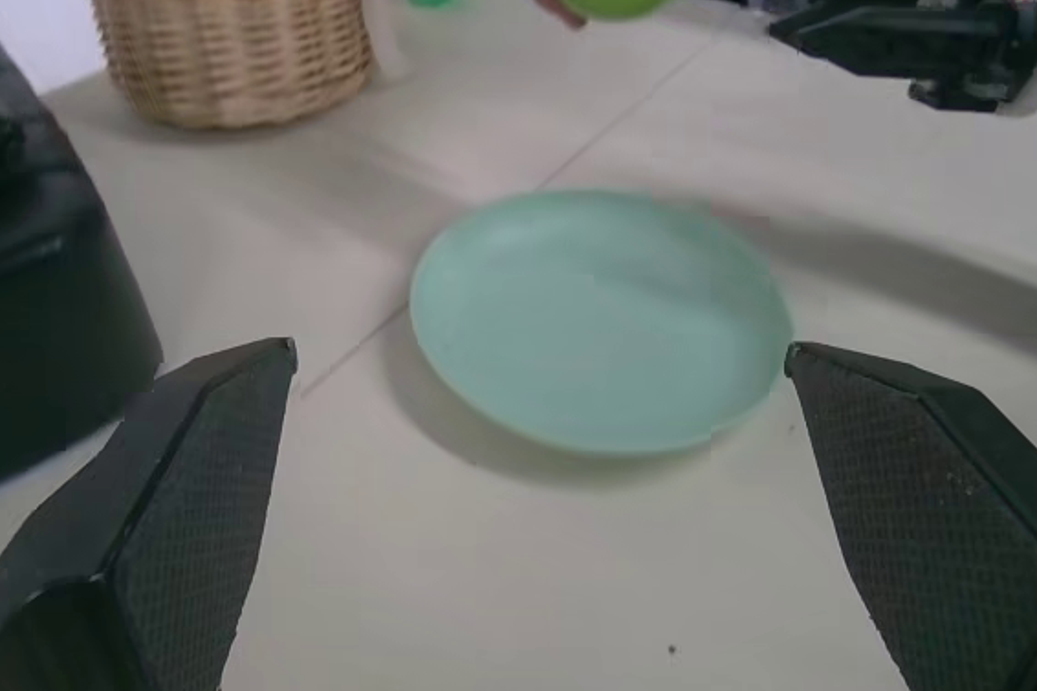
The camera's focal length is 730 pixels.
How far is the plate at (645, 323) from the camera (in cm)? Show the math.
Actual span ≈ 18.2 cm
Edges: (413, 323), (790, 323)
Span in the image = 790 - 413 = 377 px
Depth = focal length × actual span / span in the image = 730 × 18.2 / 377 = 35.2 cm
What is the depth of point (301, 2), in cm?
47.5
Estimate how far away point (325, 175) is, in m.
0.475
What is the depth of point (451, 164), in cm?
48.5
